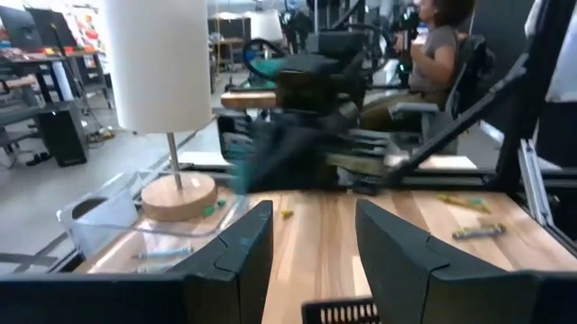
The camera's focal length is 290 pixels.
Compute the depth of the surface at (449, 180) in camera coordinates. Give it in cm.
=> 60.9
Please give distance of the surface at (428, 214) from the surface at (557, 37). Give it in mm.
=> 347
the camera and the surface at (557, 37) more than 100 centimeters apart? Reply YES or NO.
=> NO
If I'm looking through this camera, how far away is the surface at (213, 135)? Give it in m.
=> 3.511
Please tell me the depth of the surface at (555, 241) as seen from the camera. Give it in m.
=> 0.450
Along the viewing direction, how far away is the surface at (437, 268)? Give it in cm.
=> 6.0
